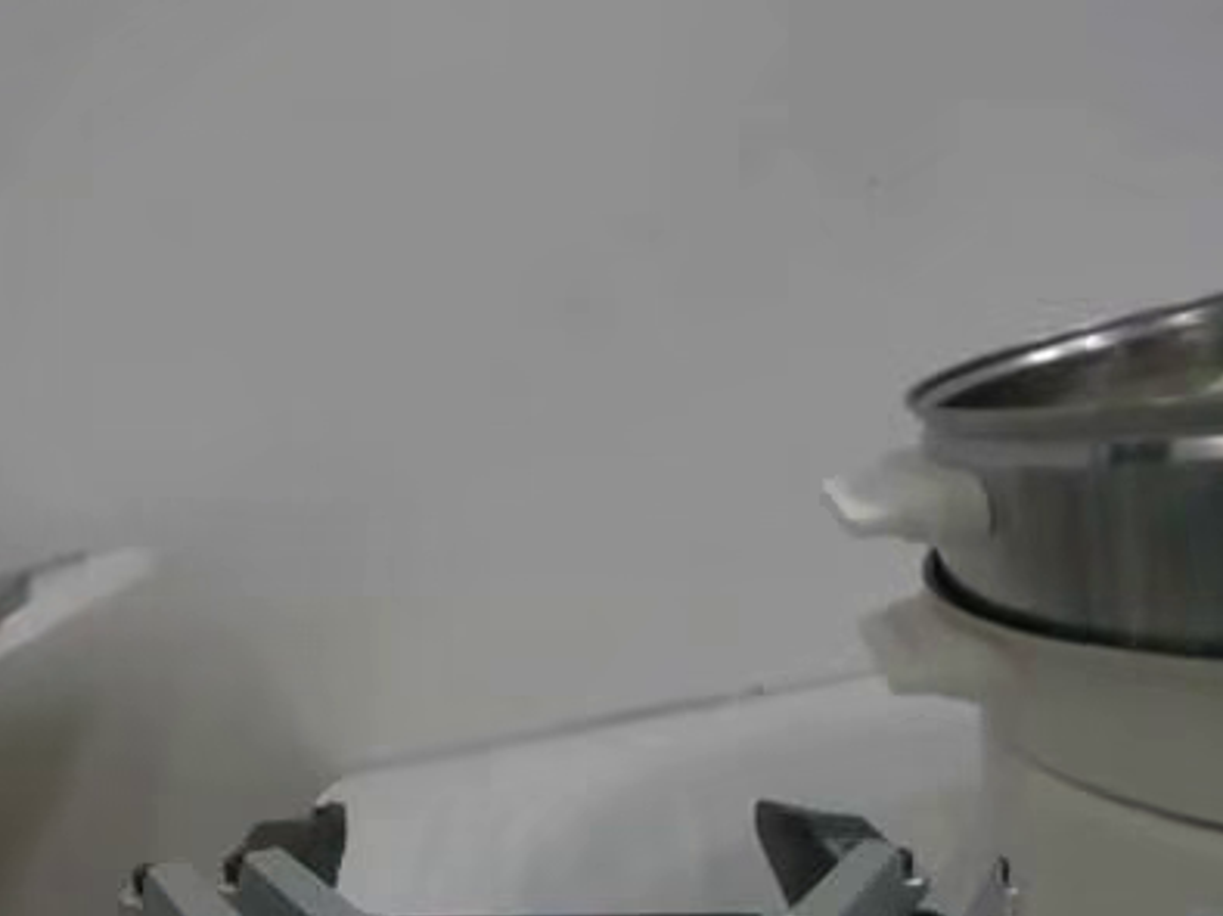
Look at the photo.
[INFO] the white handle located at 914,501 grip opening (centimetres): 5.5
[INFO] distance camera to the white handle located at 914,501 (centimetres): 35.2
